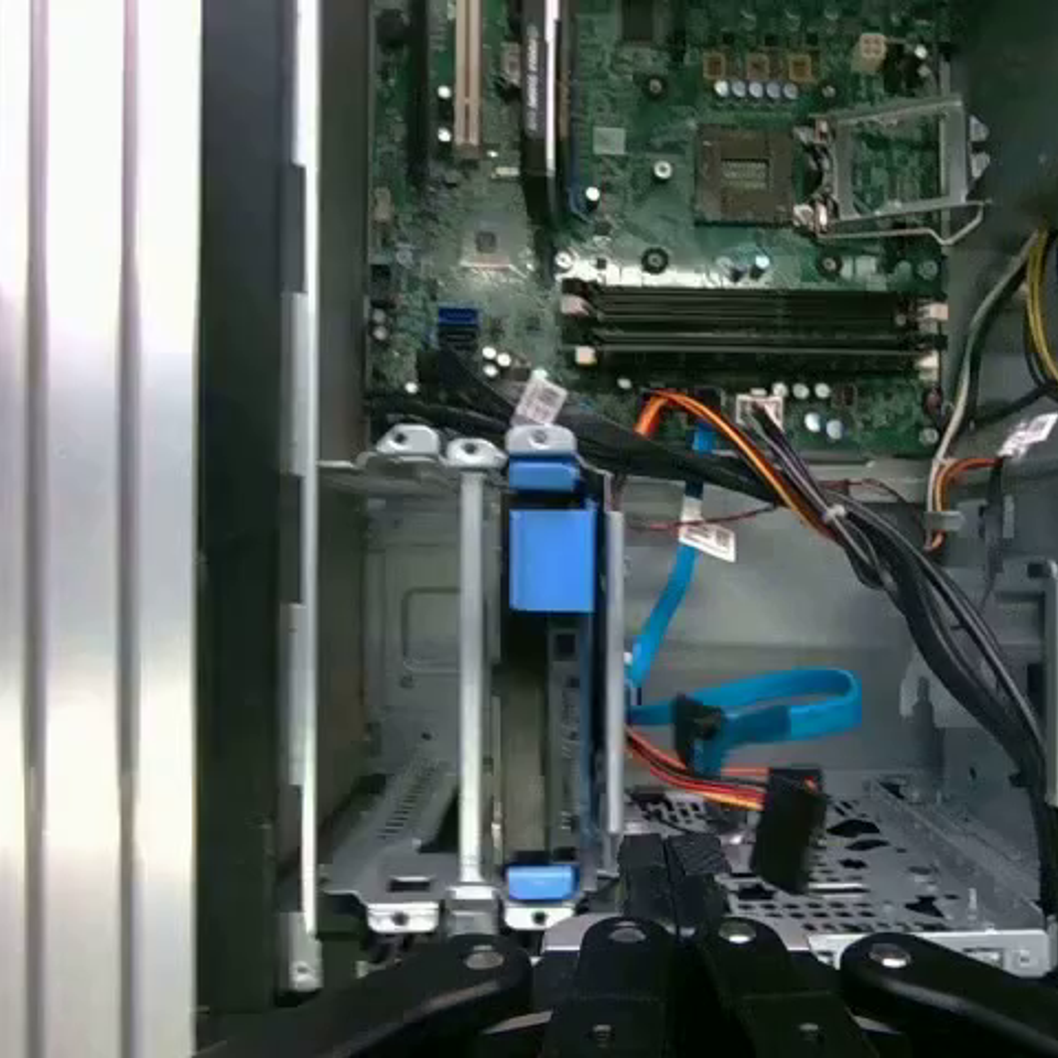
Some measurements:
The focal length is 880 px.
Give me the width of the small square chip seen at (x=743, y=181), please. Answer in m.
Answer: Around 0.042 metres
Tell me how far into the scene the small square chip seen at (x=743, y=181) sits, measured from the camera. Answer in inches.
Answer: Around 15.0 inches
